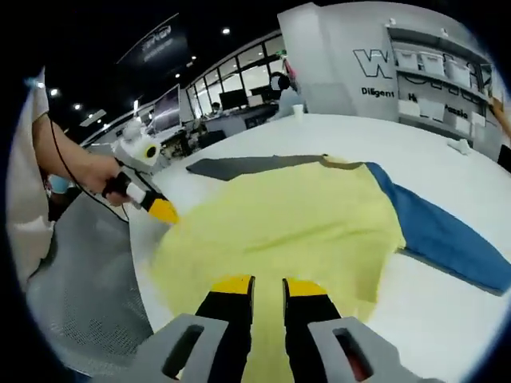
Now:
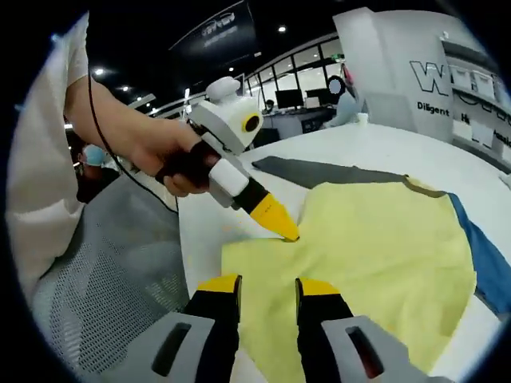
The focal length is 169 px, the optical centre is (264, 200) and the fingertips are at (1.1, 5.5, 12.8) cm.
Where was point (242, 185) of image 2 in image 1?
[142, 196]
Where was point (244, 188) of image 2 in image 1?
[144, 197]
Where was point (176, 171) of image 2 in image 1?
[112, 189]
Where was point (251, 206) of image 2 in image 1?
[148, 207]
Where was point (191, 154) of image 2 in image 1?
[117, 179]
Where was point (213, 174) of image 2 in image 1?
[127, 191]
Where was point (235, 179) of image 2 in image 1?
[138, 193]
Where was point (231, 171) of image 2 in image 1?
[135, 188]
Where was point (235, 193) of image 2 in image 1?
[140, 201]
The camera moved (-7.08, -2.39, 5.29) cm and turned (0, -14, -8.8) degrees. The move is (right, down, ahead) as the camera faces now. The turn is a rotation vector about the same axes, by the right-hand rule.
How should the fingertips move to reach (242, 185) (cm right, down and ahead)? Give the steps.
In image 1: (142, 196)
Lens distortion: too large to triangulate
Depth by eye ≈ 14.6 cm
Right of the camera = (x - centre x) · depth / focal length = (242 - 264) · 14.6 / 169 = -1.9 cm
Down from the camera = (y - centre y) · depth / focal length = (185 - 200) · 14.6 / 169 = -1.3 cm
From the fingertips = (right, down, depth) - fingertips = (-1.9, -1.3, 14.6) - (1.1, 5.5, 12.8) = (-3.0, -6.8, 1.8) cm
Is that point where the fingertips would close? no
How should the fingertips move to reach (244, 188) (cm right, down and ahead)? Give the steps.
In image 1: (144, 197)
Lens distortion: too large to triangulate
Depth by eye ≈ 15.1 cm
Right of the camera = (x - centre x) · depth / focal length = (244 - 264) · 15.1 / 169 = -1.8 cm
Down from the camera = (y - centre y) · depth / focal length = (188 - 200) · 15.1 / 169 = -1.1 cm
From the fingertips = (right, down, depth) - fingertips = (-1.8, -1.1, 15.1) - (1.1, 5.5, 12.8) = (-2.9, -6.6, 2.3) cm
Is that point where the fingertips would close? no
